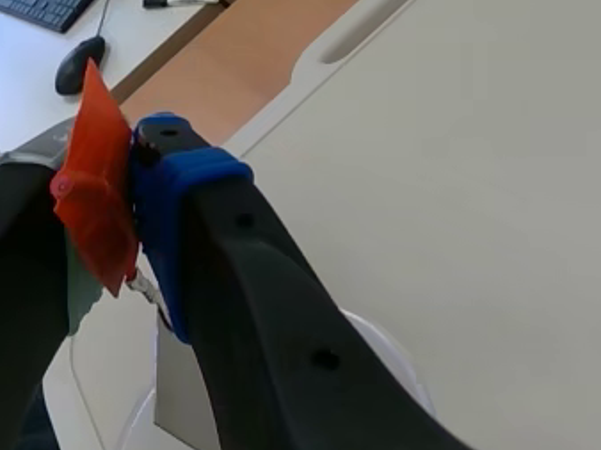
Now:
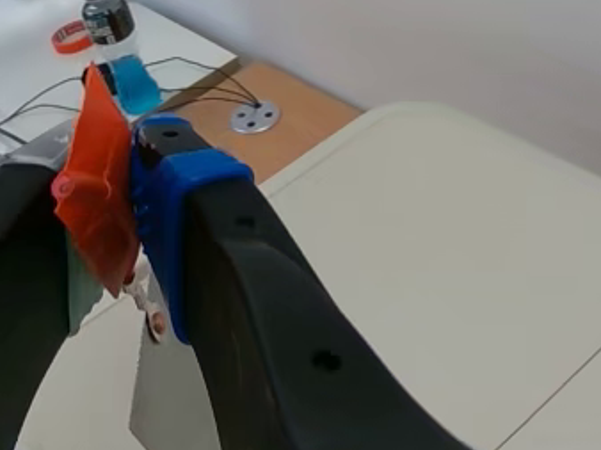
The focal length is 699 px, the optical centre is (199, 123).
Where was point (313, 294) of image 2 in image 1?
on the gripper
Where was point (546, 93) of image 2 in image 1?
out of view
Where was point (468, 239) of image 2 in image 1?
out of view
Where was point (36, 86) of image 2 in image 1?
out of view
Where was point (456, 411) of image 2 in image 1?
out of view
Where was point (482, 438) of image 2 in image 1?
out of view
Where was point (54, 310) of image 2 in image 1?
on the gripper
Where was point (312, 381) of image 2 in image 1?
on the gripper
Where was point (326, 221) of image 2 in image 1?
out of view
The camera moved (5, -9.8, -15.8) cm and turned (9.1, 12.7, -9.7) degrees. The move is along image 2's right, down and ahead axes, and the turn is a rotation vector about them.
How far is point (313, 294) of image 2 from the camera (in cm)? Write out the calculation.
Match in image 1: it moves with the camera, so can't triangulate
Depth ≈ 7.6 cm
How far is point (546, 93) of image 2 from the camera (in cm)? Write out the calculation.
Match in image 1: out of view, so can't triangulate
Depth ≈ 69.0 cm
